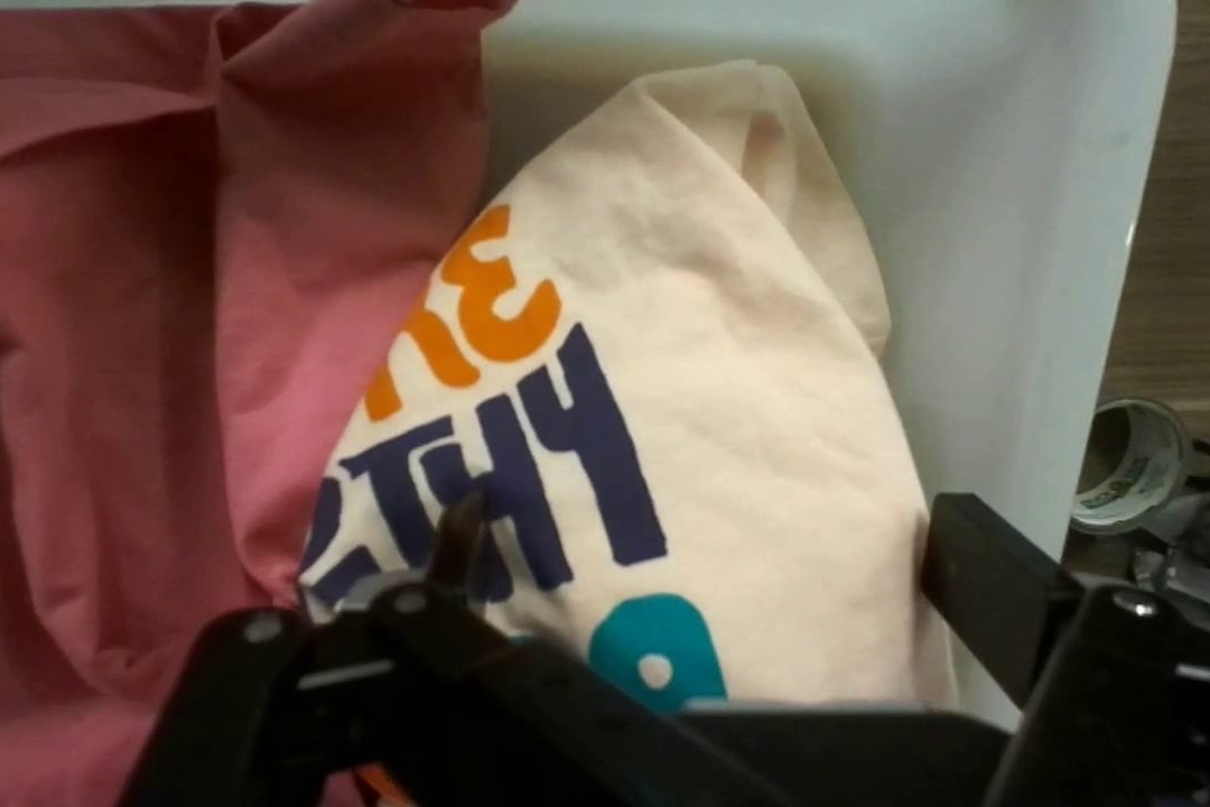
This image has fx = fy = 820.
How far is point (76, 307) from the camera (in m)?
0.195
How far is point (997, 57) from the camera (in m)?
0.173
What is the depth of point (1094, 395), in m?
0.161
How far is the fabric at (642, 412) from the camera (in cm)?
17.2
